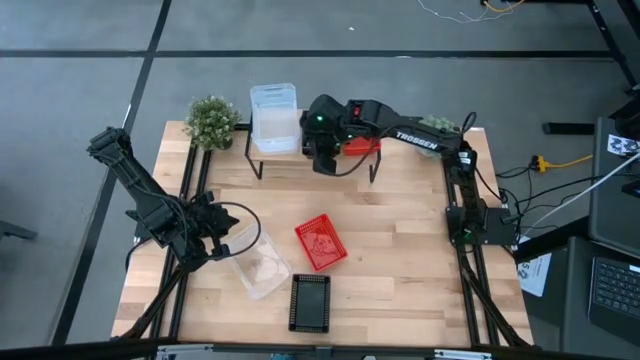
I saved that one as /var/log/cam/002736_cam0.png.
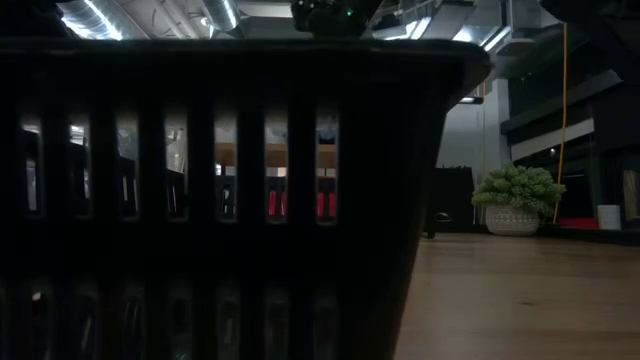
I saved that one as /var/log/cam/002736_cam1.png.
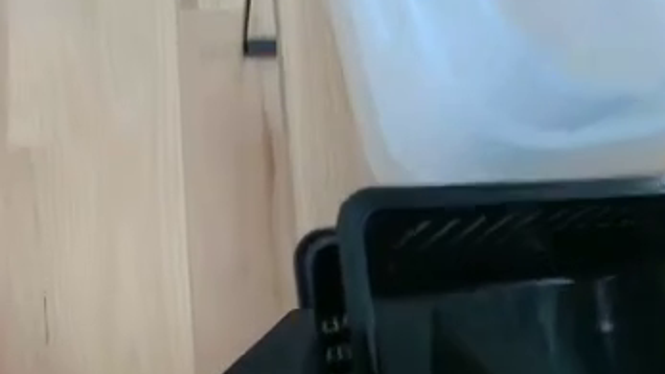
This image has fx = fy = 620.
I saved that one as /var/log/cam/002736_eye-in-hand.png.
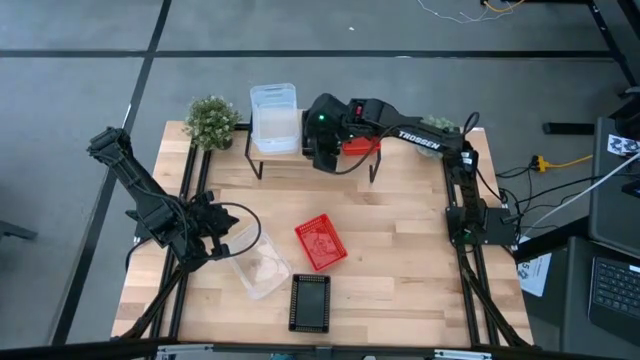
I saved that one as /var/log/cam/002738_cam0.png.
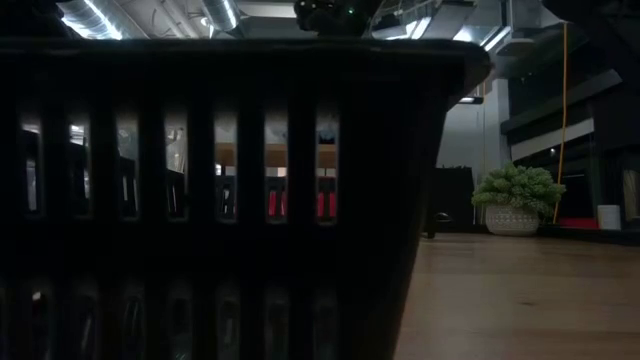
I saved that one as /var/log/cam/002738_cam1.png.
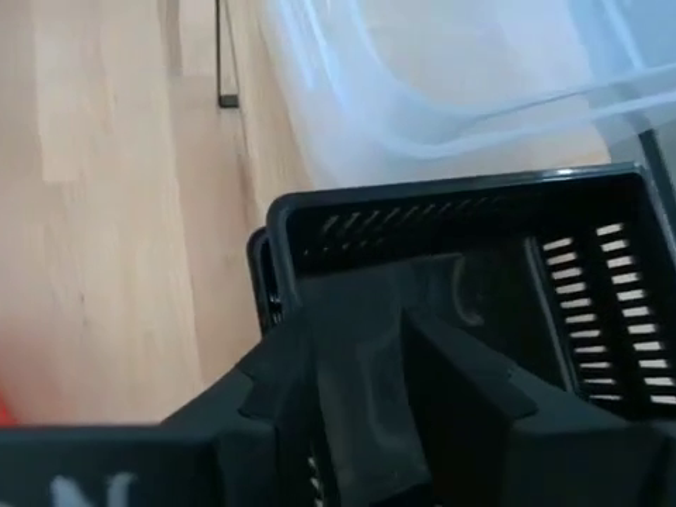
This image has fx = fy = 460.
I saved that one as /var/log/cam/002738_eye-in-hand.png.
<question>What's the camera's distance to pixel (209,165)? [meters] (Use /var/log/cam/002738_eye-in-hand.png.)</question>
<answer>roughly 0.360 metres</answer>
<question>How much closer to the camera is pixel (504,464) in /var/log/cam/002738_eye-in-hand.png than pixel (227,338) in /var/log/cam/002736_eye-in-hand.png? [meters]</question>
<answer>0.270 metres</answer>
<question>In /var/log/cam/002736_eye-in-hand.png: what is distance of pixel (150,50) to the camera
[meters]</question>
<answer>roughly 0.377 metres</answer>
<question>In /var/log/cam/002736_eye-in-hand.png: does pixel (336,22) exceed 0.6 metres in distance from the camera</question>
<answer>no</answer>
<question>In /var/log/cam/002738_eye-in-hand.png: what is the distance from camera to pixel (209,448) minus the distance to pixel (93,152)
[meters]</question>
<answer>roughly -0.305 metres</answer>
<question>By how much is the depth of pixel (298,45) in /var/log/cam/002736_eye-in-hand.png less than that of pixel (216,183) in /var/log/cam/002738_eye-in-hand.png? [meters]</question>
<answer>0.125 metres</answer>
